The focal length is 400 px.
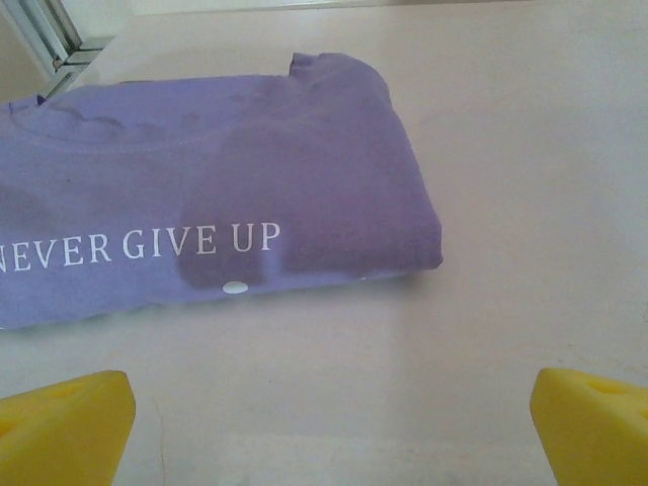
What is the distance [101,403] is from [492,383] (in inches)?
5.14

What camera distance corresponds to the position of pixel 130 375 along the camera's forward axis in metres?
0.161

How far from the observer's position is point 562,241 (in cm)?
19.0

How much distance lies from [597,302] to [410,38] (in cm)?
26.1

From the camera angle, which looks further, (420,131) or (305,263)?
(420,131)

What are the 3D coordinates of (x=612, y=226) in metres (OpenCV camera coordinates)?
(0.141, -0.008, 0.194)

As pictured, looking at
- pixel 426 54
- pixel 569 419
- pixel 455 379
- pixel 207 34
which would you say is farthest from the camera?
pixel 207 34

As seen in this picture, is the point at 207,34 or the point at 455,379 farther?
the point at 207,34

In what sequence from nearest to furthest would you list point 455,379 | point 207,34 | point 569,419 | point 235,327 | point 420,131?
point 569,419 → point 455,379 → point 235,327 → point 420,131 → point 207,34

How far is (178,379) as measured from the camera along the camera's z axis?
15.8cm

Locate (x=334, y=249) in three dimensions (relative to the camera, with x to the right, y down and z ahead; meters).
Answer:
(0.004, 0.003, 0.165)

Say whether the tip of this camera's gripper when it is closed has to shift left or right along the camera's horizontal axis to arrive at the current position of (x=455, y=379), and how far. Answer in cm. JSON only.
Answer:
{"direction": "right", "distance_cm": 4.8}

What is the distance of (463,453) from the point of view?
0.136 m

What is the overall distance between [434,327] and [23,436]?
139mm

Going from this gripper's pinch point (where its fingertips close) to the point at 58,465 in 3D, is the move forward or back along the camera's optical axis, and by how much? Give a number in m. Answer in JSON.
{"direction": "back", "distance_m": 0.022}

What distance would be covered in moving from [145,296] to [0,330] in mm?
74

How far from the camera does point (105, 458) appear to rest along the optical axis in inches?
3.36

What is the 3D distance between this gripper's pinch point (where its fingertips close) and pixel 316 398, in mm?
62

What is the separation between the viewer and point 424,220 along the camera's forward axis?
0.169m

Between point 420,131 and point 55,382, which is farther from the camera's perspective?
point 420,131

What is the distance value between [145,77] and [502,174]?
0.282 m

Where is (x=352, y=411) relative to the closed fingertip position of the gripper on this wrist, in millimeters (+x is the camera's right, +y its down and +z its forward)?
(9, 28, 53)

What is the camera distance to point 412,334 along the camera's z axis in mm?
165

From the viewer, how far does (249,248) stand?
0.163 meters

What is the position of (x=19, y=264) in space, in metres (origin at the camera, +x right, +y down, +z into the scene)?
(-0.121, 0.009, 0.157)

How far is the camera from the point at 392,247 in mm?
166

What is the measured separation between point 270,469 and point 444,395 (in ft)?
0.223
